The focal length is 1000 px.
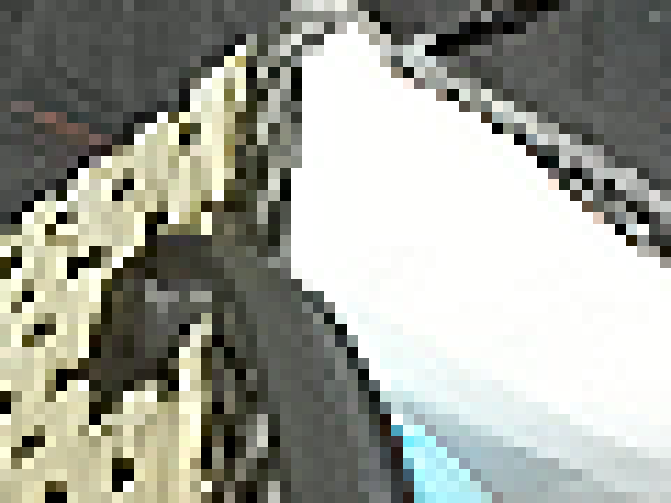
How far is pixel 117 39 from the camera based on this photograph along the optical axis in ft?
3.329

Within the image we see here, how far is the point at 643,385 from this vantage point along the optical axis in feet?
1.272

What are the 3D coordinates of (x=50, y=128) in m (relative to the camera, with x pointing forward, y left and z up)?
(0.936, 0.268, 0.118)

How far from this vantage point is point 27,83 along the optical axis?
92.6cm

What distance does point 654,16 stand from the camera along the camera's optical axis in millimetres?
1783

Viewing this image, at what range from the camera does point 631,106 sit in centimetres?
172.2

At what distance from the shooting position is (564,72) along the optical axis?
5.243 ft

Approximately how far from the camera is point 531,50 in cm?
154.3

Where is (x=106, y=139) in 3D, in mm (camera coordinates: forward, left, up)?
(980, 224, 111)

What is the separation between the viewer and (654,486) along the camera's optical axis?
45.1cm

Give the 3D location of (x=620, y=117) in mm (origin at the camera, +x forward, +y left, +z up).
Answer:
(1687, -420, 197)

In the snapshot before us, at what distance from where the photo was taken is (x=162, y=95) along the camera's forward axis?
1042 mm
